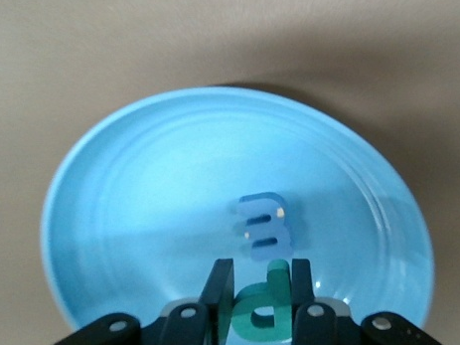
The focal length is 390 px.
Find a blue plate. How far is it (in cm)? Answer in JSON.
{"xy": [141, 216], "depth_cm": 20.8}
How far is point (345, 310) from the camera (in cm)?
12.6
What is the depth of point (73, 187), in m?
0.191
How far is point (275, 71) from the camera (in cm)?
18.5
